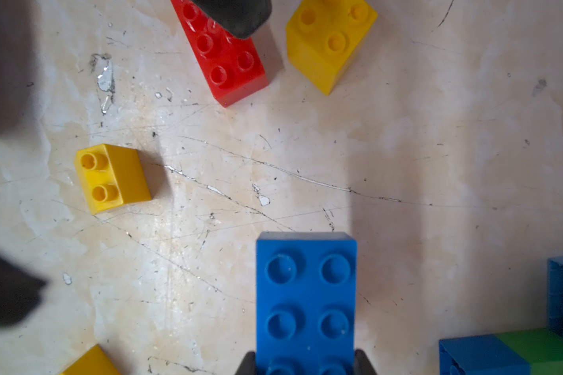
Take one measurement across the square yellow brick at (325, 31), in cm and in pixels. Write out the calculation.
True span: about 3.2 cm
Opposite edges: (295, 11), (354, 51)
Span in the image = sqrt((354 - 295)^2 + (51 - 11)^2) = 71 px
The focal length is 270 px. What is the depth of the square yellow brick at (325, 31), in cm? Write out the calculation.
Distance from the camera = focal length * true span / span in the image = 270 * 3.2 / 71 = 12.2 cm
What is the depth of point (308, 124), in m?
0.167
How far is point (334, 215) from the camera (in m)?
0.175
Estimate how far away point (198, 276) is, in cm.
17.9
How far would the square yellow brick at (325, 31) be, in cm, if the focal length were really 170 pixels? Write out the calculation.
Distance from the camera = focal length * true span / span in the image = 170 * 3.2 / 71 = 7.7 cm
